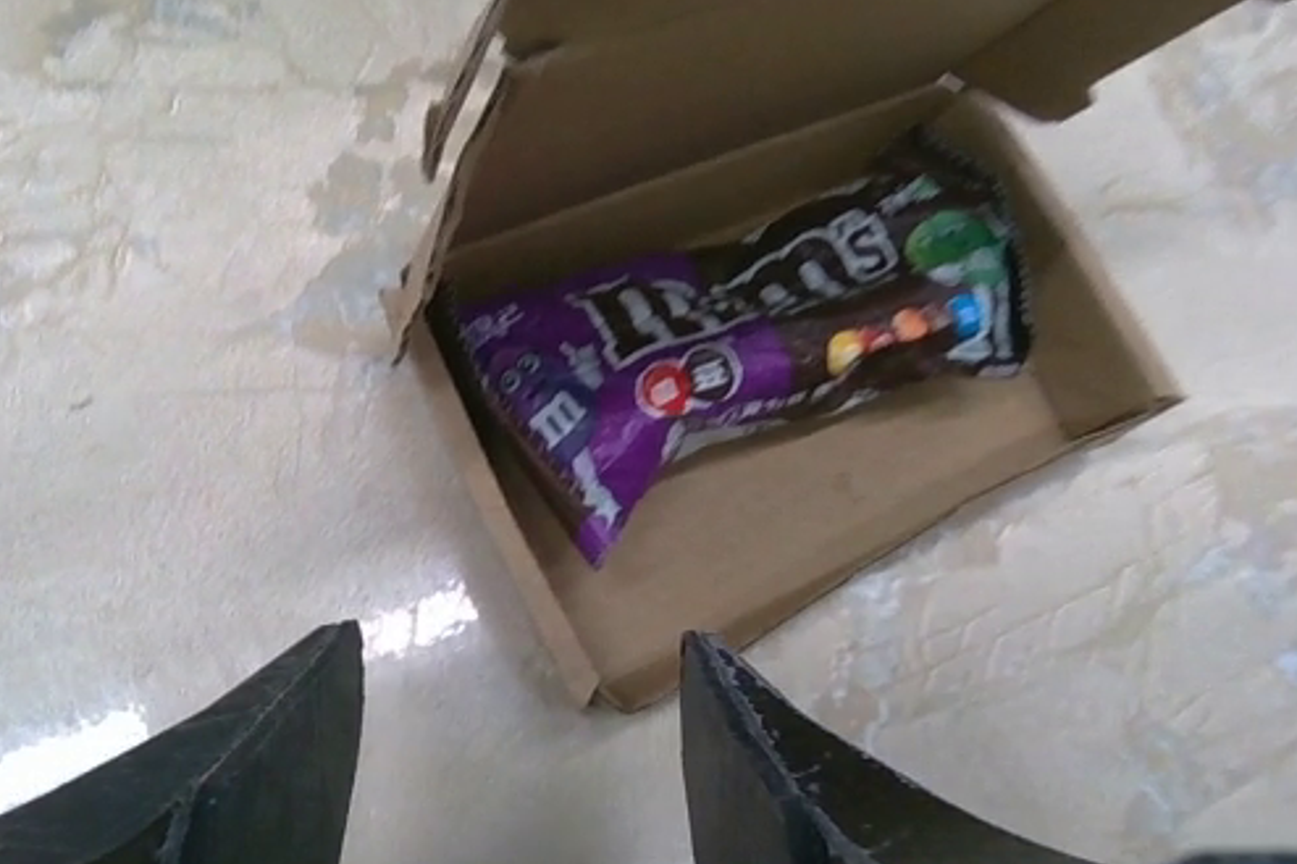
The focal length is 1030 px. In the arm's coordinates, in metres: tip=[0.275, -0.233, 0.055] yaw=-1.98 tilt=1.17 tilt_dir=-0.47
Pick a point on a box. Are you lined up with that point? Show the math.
Box: at (712, 64)
Spot straight below the gripper: (496, 693)
Gap right in the picture: about 0.020 m
Gap up in the picture: about 0.070 m
Picture right, in the arm's axes = (cos(yaw), sin(yaw)) = (cos(-1.98), sin(-1.98)) = (-0.398, -0.917)
Picture up, in the arm's axes = (-sin(yaw), cos(yaw)) = (0.917, -0.398)
Move = gap right * picture right + gap up * picture up = 0.020 * (-0.398, -0.917) + 0.070 * (0.917, -0.398) = (0.056, -0.046) m
New position = tip + move = (0.275, -0.233) + (0.056, -0.046) = (0.331, -0.279) m
Length of the move = sqrt(0.056^2 + (-0.046)^2) = 0.072 m
Lined up (within 0.02 m)? 0.072 >= 0.02, so no
